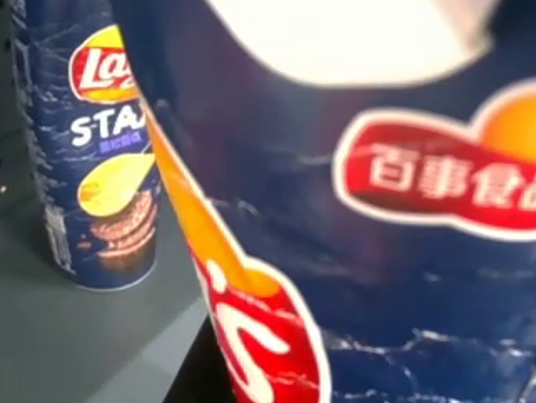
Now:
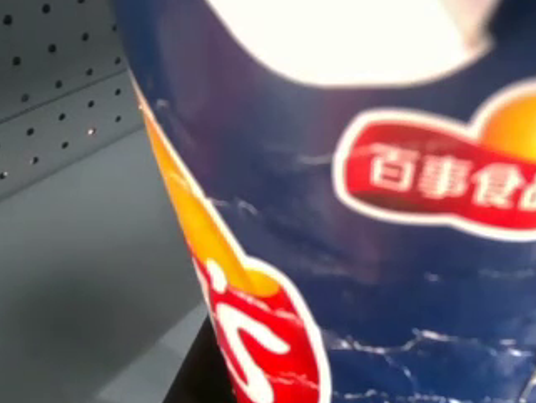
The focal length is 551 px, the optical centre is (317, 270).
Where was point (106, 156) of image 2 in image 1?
hidden
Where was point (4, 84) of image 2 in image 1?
out of view
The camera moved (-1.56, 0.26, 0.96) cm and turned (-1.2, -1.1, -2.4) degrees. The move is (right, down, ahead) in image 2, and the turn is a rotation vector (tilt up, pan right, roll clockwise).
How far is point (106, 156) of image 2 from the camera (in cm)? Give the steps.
Same point in image 1: hidden, so can't triangulate
Depth by eye ≈ 42.1 cm
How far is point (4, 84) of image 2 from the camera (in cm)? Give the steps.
Same point in image 1: out of view, so can't triangulate
Depth by eye ≈ 32.3 cm
